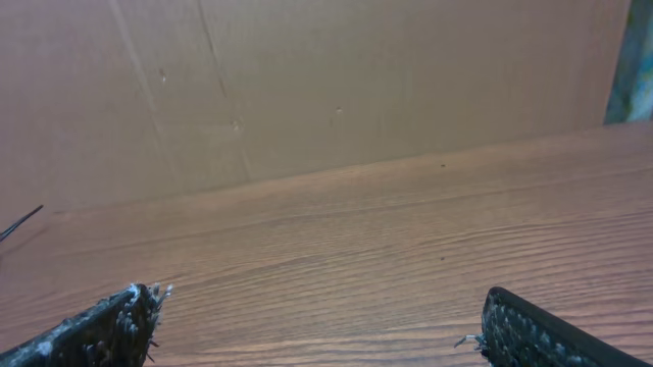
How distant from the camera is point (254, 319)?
0.335 meters

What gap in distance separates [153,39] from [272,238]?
1.286 feet

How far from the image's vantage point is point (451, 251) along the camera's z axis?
0.373 metres

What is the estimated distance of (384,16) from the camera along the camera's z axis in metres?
0.528

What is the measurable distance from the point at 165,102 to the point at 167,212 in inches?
7.82

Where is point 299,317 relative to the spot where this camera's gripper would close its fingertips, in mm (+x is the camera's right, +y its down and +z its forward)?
(-24, 100, 233)

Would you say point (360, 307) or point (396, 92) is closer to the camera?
point (360, 307)

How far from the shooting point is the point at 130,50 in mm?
557

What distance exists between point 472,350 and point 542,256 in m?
0.143

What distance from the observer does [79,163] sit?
645 mm

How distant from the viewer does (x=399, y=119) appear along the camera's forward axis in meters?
0.598

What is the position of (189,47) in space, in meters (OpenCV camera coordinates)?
(-0.226, -0.226, 0.554)

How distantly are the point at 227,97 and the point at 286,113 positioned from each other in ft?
0.355

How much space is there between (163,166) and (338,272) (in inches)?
17.52

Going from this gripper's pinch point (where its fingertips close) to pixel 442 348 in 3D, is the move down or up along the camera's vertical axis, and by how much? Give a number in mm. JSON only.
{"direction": "down", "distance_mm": 102}

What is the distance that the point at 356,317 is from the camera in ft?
1.032

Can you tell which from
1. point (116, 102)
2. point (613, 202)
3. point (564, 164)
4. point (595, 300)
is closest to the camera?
point (595, 300)

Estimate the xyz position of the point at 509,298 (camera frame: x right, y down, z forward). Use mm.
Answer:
(47, 30, 83)

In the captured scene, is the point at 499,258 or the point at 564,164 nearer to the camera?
the point at 499,258

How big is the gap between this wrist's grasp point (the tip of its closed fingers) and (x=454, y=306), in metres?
0.256

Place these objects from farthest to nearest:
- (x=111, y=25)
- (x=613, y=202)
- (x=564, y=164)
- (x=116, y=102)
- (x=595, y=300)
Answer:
(x=116, y=102) → (x=111, y=25) → (x=564, y=164) → (x=613, y=202) → (x=595, y=300)

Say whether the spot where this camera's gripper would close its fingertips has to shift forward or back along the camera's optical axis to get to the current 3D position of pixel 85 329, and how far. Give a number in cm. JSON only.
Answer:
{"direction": "back", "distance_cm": 2.7}

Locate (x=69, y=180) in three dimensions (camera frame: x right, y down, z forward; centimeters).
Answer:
(-51.1, -0.2, 66.1)

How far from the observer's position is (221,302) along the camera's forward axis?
365mm

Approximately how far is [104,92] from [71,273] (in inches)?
12.43

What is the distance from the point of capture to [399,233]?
1.370ft

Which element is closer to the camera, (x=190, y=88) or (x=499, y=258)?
(x=499, y=258)
